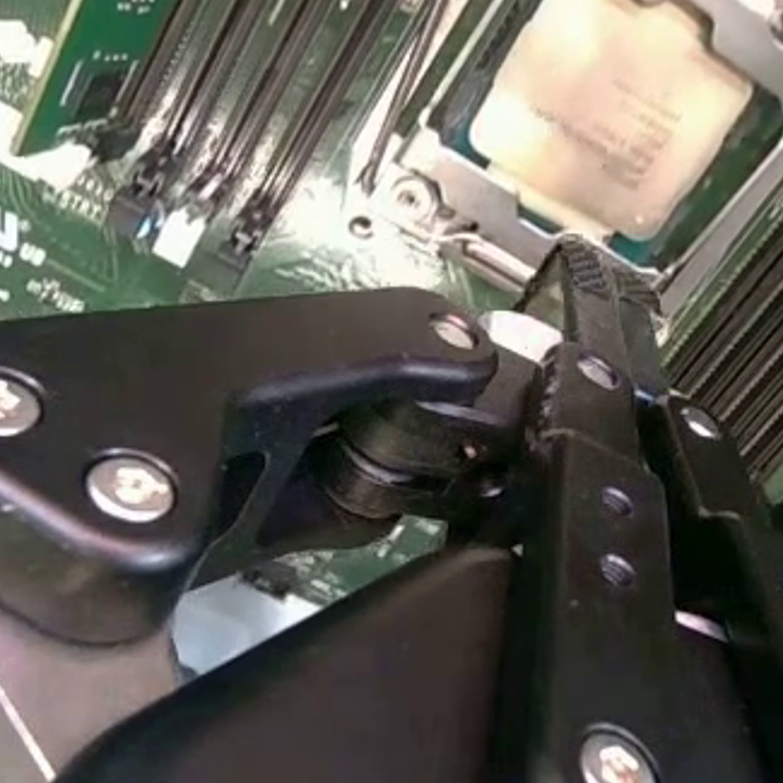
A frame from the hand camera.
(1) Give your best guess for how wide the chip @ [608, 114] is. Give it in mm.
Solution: 44 mm
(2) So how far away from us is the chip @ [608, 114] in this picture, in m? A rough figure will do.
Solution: 0.18 m
